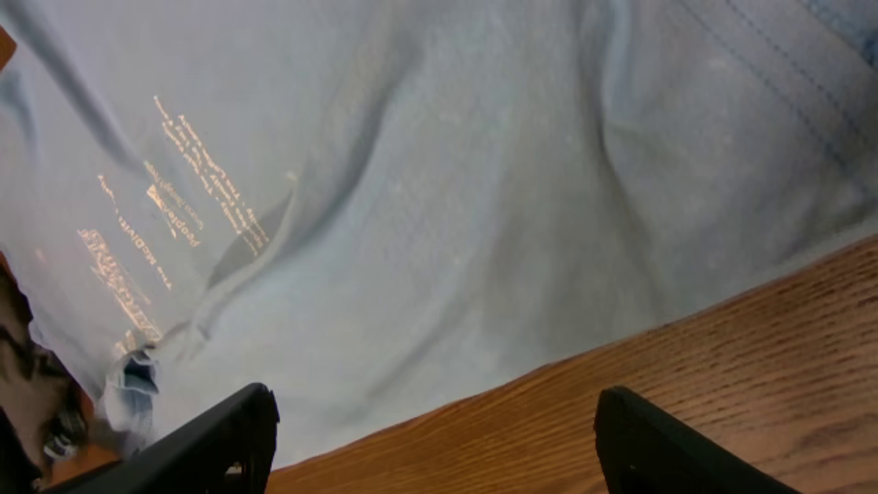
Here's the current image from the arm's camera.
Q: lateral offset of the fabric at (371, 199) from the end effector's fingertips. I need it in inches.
1.2 to the left
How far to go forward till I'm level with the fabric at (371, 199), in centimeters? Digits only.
11.8
